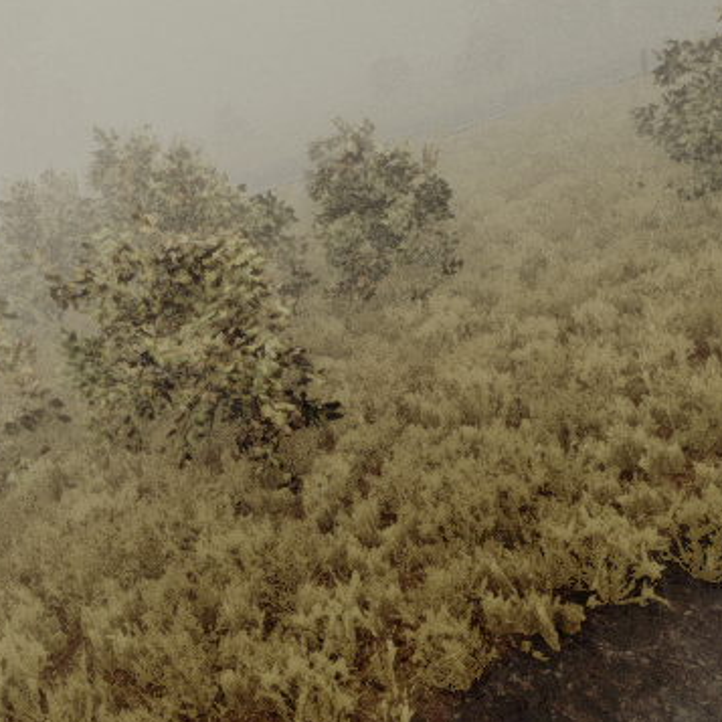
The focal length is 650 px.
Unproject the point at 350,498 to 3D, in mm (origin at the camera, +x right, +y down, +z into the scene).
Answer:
(-149, 1304, 6506)

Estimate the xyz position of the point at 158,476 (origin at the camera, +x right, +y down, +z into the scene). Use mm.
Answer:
(-2288, 1268, 7118)

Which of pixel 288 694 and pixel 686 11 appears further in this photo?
pixel 686 11

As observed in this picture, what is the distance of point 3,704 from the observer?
16.6 ft

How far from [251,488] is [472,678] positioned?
2.88m

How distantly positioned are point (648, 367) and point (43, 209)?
1077 centimetres

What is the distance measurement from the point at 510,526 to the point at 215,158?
113ft

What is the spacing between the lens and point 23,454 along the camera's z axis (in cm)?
803

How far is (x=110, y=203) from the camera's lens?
41.4ft

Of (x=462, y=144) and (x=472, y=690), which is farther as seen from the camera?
(x=462, y=144)

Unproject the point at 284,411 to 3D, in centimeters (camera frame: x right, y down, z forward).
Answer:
(-82, 49, 662)

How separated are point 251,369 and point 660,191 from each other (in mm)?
8387

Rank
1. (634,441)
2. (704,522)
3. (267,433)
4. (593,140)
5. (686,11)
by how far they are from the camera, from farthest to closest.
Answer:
1. (686,11)
2. (593,140)
3. (267,433)
4. (634,441)
5. (704,522)

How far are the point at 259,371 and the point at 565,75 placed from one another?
95.3 ft

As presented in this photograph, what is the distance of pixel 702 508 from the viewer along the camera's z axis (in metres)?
4.88

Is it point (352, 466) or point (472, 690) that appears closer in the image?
point (472, 690)

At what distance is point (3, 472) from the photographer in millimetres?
7935

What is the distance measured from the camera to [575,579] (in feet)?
17.4

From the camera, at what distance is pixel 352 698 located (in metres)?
4.53

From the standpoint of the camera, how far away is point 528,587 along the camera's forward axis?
521 cm

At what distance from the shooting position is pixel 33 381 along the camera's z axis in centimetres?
858

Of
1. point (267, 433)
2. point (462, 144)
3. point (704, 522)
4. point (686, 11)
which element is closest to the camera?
point (704, 522)
